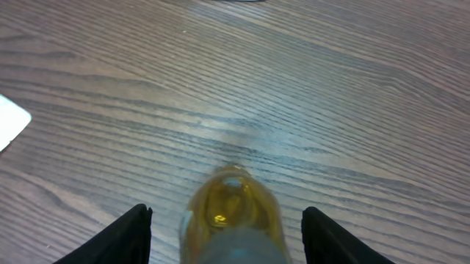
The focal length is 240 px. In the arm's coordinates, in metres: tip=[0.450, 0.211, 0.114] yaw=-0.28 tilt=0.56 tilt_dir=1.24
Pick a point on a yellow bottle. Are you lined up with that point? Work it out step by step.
Yellow bottle: pixel (231, 209)
Going straight down, the gripper lands at: (229, 189)
Gap right in the picture: about 0.001 m
Gap up in the picture: about -0.013 m
Picture right, in the arm's axes = (cos(yaw), sin(yaw)) = (cos(-0.28), sin(-0.28)) = (0.961, -0.276)
Picture up, in the arm's axes = (-sin(yaw), cos(yaw)) = (0.276, 0.961)
Move = gap right * picture right + gap up * picture up = 0.001 * (0.961, -0.276) + (-0.013) * (0.276, 0.961) = (-0.003, -0.013) m
Target = tip + move = (0.450, 0.211) + (-0.003, -0.013) = (0.447, 0.198) m
Distance to move = sqrt((-0.003)^2 + (-0.013)^2) = 0.013 m
Lined up (within 0.02 m)? 0.013 < 0.02, so yes
